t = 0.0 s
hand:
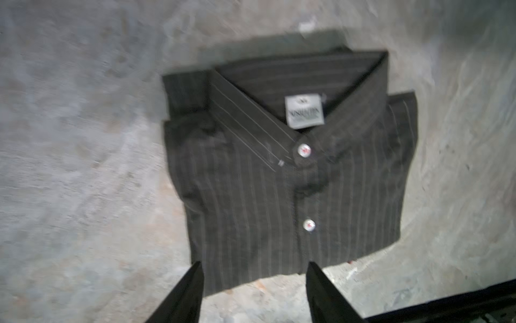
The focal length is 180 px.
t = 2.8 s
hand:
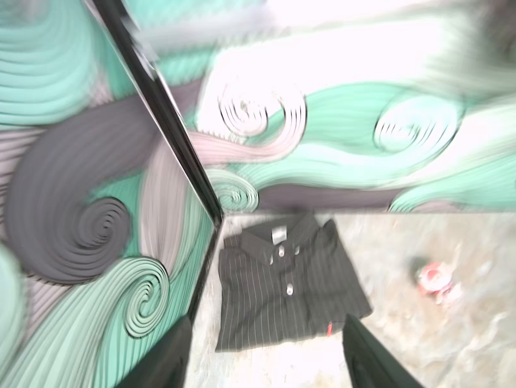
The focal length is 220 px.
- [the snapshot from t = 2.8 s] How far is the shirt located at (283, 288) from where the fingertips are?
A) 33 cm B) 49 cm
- A
